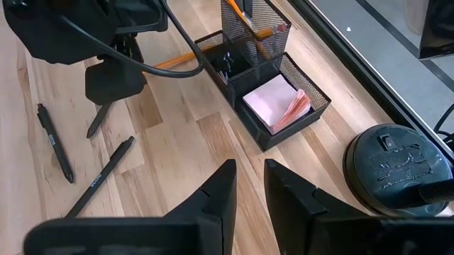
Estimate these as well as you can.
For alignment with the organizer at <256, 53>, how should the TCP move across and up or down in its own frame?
Right 2.3 cm, then up 4.0 cm.
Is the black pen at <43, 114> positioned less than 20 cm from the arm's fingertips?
No.
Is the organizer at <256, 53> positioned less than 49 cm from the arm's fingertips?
Yes.
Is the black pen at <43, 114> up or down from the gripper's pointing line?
Down.
